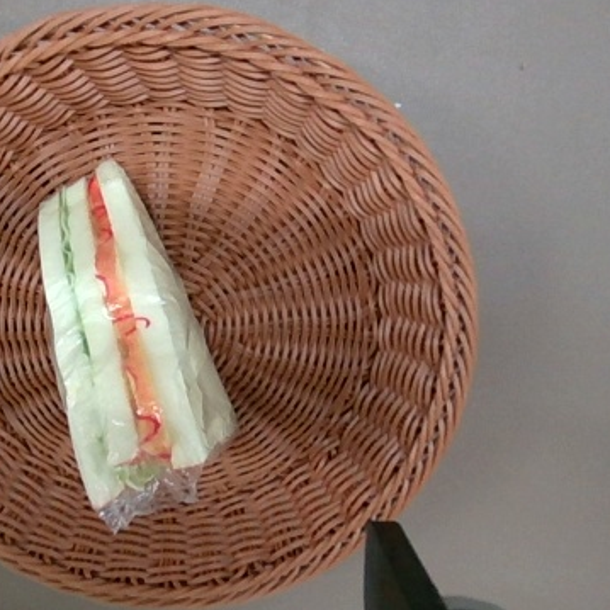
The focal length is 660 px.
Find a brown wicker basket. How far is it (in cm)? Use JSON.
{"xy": [301, 208], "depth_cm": 32.4}
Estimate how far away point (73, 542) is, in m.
0.354
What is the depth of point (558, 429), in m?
0.374
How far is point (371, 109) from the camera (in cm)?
27.0
